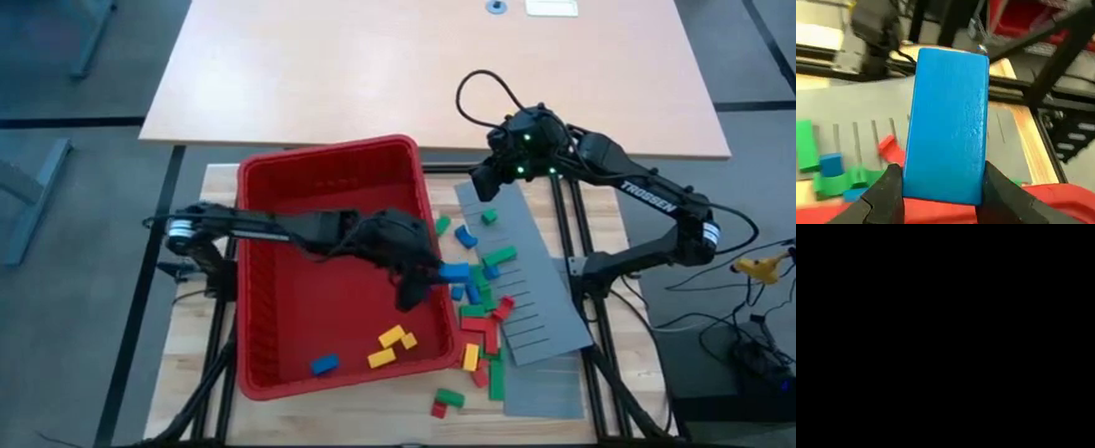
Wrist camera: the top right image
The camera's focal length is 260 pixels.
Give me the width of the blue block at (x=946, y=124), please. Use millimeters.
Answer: 30 mm
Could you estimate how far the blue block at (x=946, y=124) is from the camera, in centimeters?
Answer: 10.1 cm
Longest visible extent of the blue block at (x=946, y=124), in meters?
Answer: 0.061 m
